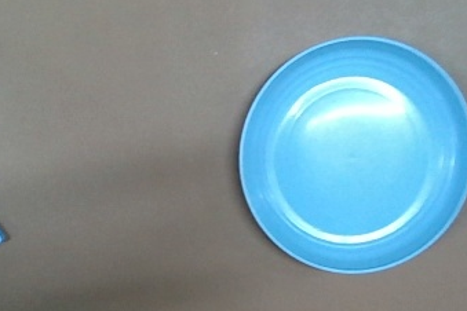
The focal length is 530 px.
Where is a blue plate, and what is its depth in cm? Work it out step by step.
Position in the image: (356, 154)
Endpoints: (357, 37), (357, 271)
Size in the image = 271 - 37 = 234 px
Real size ≈ 19.6 cm
Depth = focal length × real size / size in the image = 530 × 19.6 / 234 = 44.4 cm
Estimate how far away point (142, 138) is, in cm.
46.6
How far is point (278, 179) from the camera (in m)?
0.469
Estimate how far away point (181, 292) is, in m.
0.497
